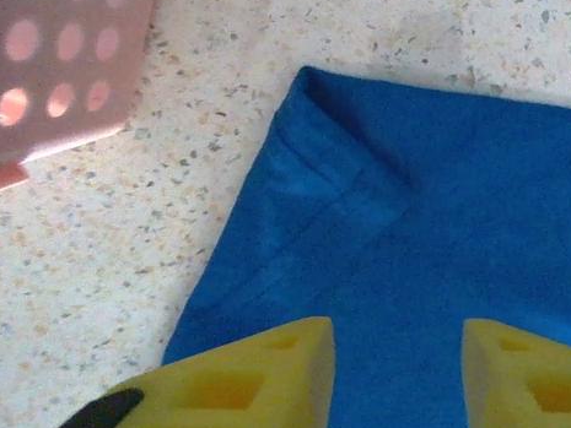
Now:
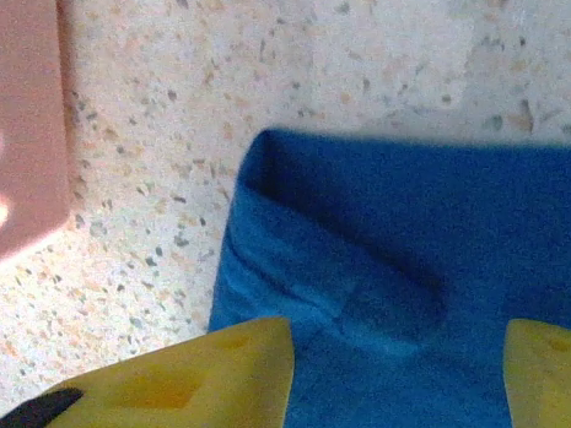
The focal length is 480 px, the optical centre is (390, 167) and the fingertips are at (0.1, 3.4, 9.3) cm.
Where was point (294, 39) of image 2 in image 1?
[332, 10]
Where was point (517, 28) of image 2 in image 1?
[471, 23]
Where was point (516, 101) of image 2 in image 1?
[466, 66]
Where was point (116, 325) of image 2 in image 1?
[137, 217]
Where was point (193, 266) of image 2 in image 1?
[220, 167]
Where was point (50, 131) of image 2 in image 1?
[136, 49]
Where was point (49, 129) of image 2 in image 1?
[136, 47]
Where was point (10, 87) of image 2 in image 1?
[129, 11]
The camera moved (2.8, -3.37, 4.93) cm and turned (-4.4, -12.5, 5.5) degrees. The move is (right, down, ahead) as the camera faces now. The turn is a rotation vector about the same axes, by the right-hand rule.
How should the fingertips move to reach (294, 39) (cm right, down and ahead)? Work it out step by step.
In image 1: (332, 10)
Lens distortion: small
Without the rotation = (332, 10) rotated by (4.4, 12.5, -5.5) degrees = (420, -30)
Shift in x = 420 - 294 = 126 px
Pixels from centre = 420 - 390 = 30 px
Depth = (focal length × move right - pixels from centre × move ahead) / shift = (480 × 2.8 - 30 × 4.93) / 126 = (1344 - 147.9) / 126 = 1196.1 / 126 = 9.5 cm
Right of the camera = (x - centre x) × depth / focal length = (294 - 390) × 9.5 / 480 = -1.9 cm
Down from the camera = (y - centre y) × depth / focal length = (39 - 167) × 9.5 / 480 = -2.5 cm
From the fingertips = (right, down, depth) - fingertips = (-1.9, -2.5, 9.5) - (0.1, 3.4, 9.3) = (-2.0, -5.9, 0.2) cm
If I closed now, would that point be between the fingertips? no
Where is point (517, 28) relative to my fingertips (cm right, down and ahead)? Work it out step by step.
In image 1: (471, 23)
Lens distortion: small
Without the rotation = (471, 23) rotated by (4.4, 12.5, -5.5) degrees = (571, -42)
Shift in y = -42 - 28 = -70 px
Pixels from centre = -42 - 167 = -209 px
Depth = (focal length × move down - pixels from centre × move ahead) / shift = (480 × (-3.37) - (-209) × 4.93) / (-70) = (-1617.6 - (-1030.37)) / (-70) = -587.23 / (-70) = 8.4 cm
Right of the camera = (x - centre x) × depth / focal length = (517 - 390) × 8.4 / 480 = 2.2 cm
Down from the camera = (y - centre y) × depth / focal length = (28 - 167) × 8.4 / 480 = -2.4 cm
From the fingertips = (right, down, depth) - fingertips = (2.2, -2.4, 8.4) - (0.1, 3.4, 9.3) = (2.1, -5.8, -0.9) cm
If I closed now, would that point be between the fingertips? no
